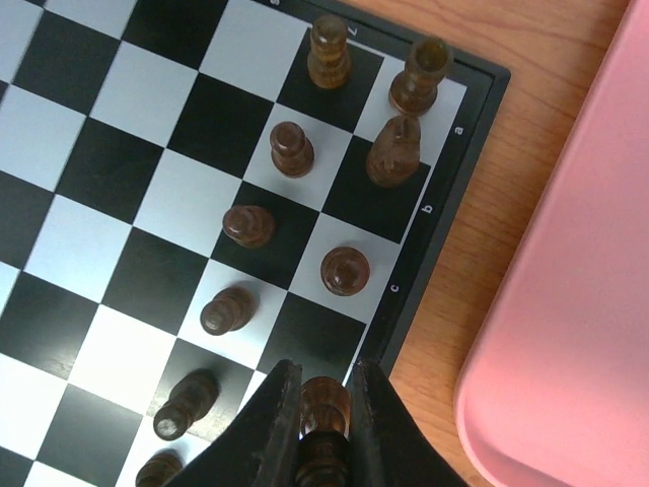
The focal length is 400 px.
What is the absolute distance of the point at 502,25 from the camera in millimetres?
165

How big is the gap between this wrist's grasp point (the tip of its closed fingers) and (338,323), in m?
0.052

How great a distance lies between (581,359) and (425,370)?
63 mm

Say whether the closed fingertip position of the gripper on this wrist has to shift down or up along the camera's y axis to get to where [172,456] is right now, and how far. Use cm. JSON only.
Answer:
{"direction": "down", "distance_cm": 4.6}

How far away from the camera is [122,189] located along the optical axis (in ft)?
0.486

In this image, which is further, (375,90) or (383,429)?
(375,90)

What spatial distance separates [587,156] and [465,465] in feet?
0.446

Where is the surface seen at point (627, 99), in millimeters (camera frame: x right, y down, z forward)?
(124, -59, 161)

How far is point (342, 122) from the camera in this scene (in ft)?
0.486

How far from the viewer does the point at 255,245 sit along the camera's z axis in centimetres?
14.0

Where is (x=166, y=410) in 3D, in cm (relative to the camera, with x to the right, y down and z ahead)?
(-4.9, 5.2, 12.3)

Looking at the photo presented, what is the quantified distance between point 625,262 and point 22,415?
242mm

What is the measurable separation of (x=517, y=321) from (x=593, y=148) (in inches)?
3.04

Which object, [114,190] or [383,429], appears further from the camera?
[114,190]

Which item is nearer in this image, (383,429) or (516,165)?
(383,429)

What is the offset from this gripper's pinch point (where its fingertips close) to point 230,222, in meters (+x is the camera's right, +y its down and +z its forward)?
(-0.030, -0.040, 0.027)

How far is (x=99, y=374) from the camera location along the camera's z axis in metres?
0.147

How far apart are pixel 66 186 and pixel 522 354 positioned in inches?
7.48

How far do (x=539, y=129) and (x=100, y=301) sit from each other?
187mm

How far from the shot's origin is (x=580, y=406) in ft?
0.522

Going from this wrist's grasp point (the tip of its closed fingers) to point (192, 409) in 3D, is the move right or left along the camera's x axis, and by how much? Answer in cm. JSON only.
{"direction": "left", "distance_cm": 4.4}

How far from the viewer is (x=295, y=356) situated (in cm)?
14.7

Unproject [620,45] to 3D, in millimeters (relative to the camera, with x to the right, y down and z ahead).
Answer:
(112, -75, 150)

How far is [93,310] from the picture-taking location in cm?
14.7

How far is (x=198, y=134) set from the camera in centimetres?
14.8
